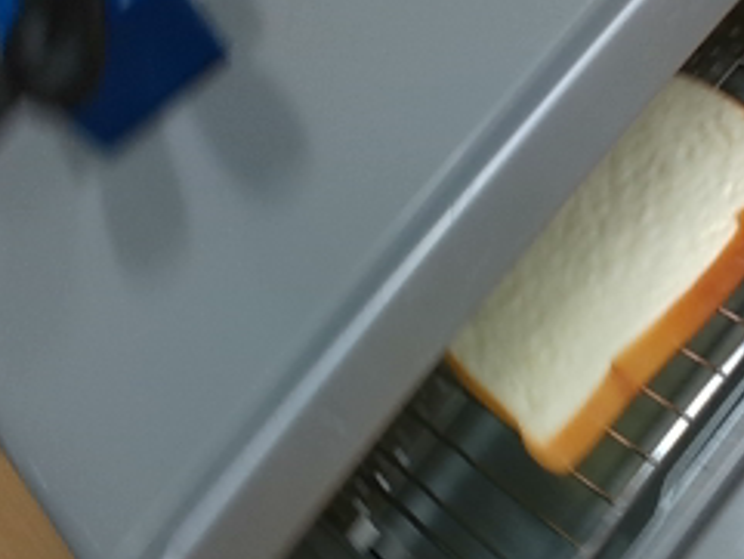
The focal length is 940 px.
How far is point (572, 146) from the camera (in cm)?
23.7
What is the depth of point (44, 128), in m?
0.318
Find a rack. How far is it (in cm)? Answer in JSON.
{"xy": [446, 554], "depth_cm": 37.9}
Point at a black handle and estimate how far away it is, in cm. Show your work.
Location: (54, 47)
Edge pixels: (7, 43), (103, 43)
Size in the image = 103 − 7 = 96 px
True size ≈ 2.2 cm
Distance from the camera = focal length × true size ÷ size in the image = 940 × 2.2 ÷ 96 = 21.5 cm
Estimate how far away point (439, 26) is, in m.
0.254
